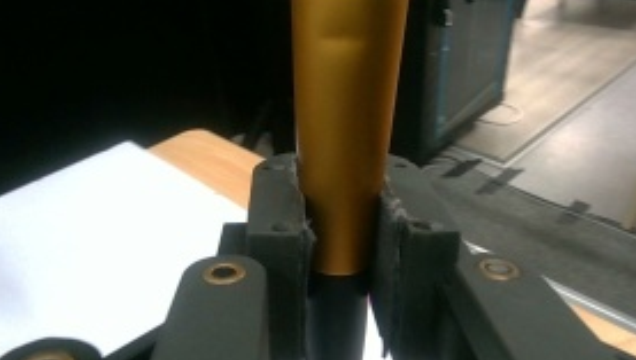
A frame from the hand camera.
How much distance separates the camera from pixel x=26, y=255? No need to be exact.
Approx. 19 in.
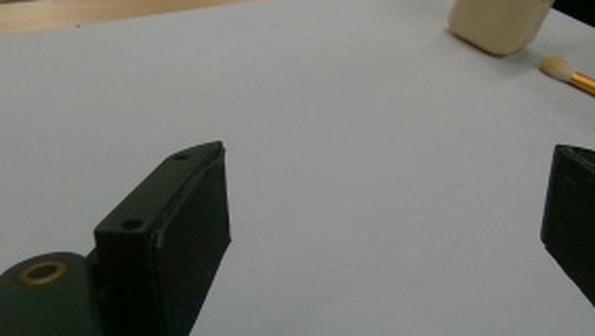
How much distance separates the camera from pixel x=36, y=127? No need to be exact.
Approx. 11 in.
